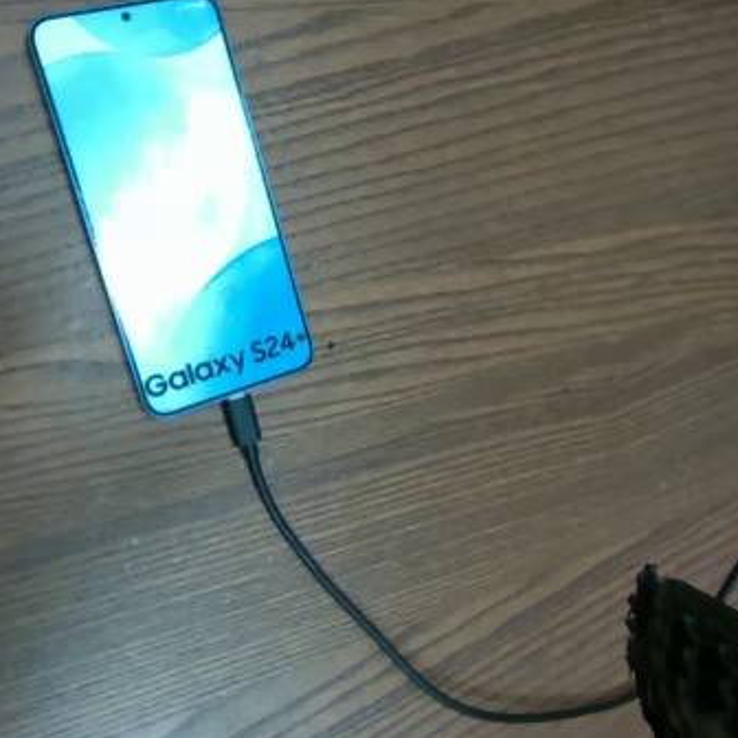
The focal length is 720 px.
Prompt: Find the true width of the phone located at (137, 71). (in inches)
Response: 2.9 in

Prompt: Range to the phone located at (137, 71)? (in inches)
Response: 10.8 in

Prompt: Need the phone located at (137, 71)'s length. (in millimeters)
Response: 156 mm

